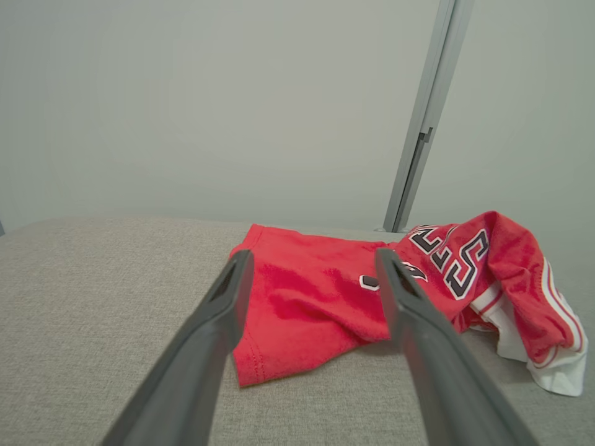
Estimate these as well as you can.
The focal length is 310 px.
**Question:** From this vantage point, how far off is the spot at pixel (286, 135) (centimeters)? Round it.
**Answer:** Approx. 68 centimeters.

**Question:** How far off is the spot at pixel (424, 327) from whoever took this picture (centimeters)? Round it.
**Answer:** Approx. 7 centimeters.

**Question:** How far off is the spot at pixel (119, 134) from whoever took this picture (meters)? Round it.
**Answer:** Approx. 0.67 meters.

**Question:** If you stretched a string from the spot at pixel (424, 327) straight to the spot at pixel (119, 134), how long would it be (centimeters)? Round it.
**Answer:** Approx. 76 centimeters.

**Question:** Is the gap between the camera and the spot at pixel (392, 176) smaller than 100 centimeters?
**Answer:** Yes.

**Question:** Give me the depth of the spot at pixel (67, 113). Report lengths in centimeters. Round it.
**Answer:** Approx. 65 centimeters.

